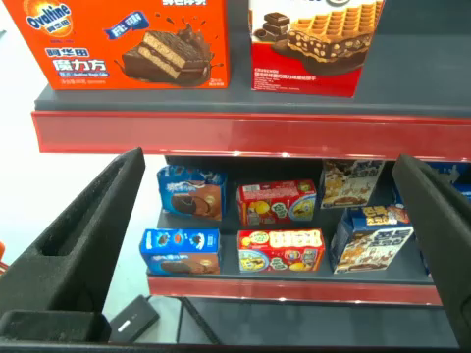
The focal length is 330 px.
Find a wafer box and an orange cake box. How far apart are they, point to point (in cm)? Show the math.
Wafer box: pixel (312, 34), depth ≈ 23.6 cm
Orange cake box: pixel (122, 44), depth ≈ 25.1 cm
Difference across the image ≈ 14.4 cm
Depth difference = 25.1 - 23.6 = 1.5 cm
Straight-line distance = sqrt(difference across the image^2 + depth difference^2) = sqrt(14.4^2 + 1.5^2) = 14.5 cm
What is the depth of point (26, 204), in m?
1.164
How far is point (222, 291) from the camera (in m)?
0.580
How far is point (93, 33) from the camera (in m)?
0.245
